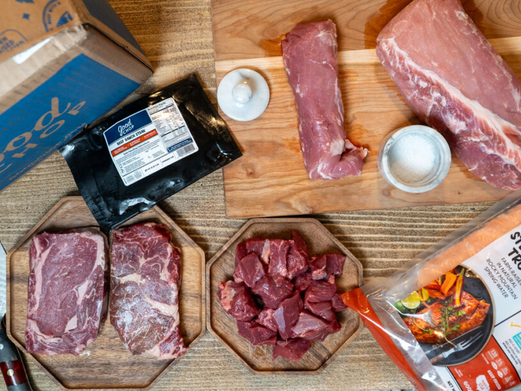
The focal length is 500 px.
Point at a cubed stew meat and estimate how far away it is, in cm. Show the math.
Position in the image: (283, 295)
Edge pixels: (235, 253), (331, 333)
Apparent size = sqrt((331 - 235)^2 + (333 - 253)^2) = 125 px
Real size ≈ 15.6 cm
Depth = focal length * real size / apparent size = 500 * 15.6 / 125 = 62.4 cm
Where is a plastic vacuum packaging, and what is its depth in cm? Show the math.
Position in the image: (149, 151)
Edge pixels: (80, 189), (217, 113)
Apparent size = sqrt((217 - 80)^2 + (189 - 113)^2) = 157 px
Real size ≈ 19.5 cm
Depth = focal length * real size / apparent size = 500 * 19.5 / 157 = 62.1 cm
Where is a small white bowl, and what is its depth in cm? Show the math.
Position in the image: (414, 159)
Edge pixels: (377, 161), (450, 157)
Apparent size = sqrt((450 - 377)^2 + (161 - 157)^2) = 73 px
Real size ≈ 8.5 cm
Depth = focal length * real size / apparent size = 500 * 8.5 / 73 = 58.2 cm
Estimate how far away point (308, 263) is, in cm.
62.5
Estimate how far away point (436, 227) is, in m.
0.654
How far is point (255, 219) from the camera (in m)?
0.636
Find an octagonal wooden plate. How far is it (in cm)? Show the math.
Position in the image: (265, 353)
Edge pixels: (277, 373), (287, 218)
Apparent size = sqrt((287 - 277)^2 + (373 - 218)^2) = 155 px
Real size ≈ 19.9 cm
Depth = focal length * real size / apparent size = 500 * 19.9 / 155 = 64.2 cm
